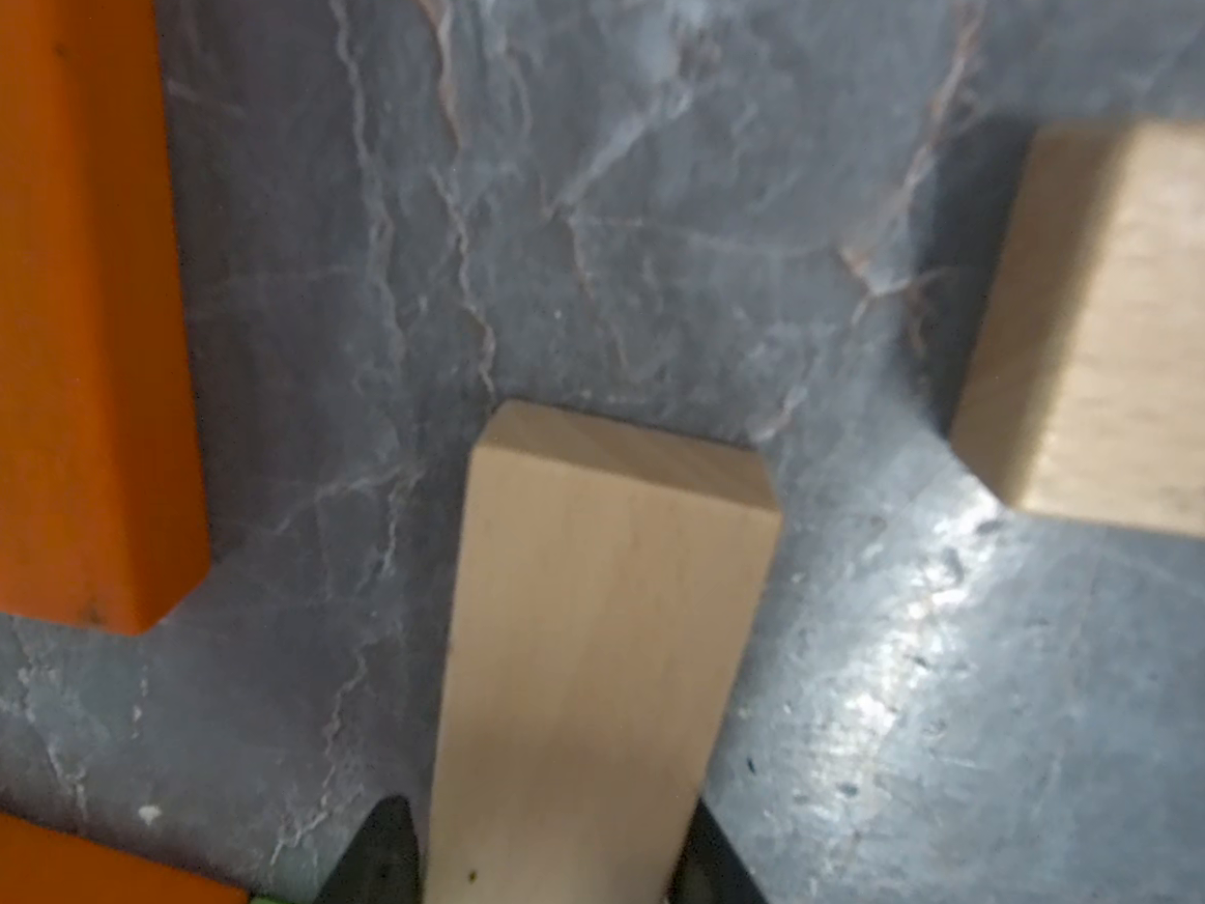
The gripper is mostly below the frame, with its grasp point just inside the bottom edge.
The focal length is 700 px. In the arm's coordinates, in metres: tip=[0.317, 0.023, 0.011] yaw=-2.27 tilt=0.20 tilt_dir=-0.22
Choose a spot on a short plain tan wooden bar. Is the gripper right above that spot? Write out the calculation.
Short plain tan wooden bar: at (601, 628)
Spot straight below the gripper: (549, 851)
Error right in the image ≈ 0.006 m
Error up in the image ≈ 0.039 m
Image right, in the arm's axes = (cos(yaw), sin(yaw)) = (cos(-2.27), sin(-2.27)) = (-0.644, -0.765)
Image up, in the arm's axes = (-sin(yaw), cos(yaw)) = (0.765, -0.644)
Move = error right × image right + error up × image up = 0.006 × (-0.644, -0.765) + 0.039 × (0.765, -0.644) = (0.026, -0.030) m
Target = tip + move = (0.317, 0.023) + (0.026, -0.030) = (0.343, -0.007) m
Length of the move = √(0.026² + (-0.030)²) = 0.040 m
Lined up (within 0.02 m)? 0.040 ≥ 0.02, so no
